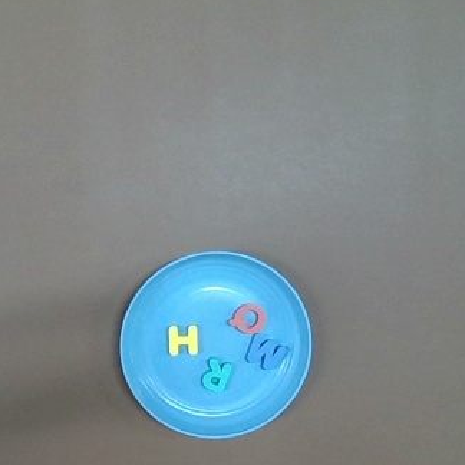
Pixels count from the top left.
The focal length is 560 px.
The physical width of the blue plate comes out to one hundred ninety-eight millimetres.
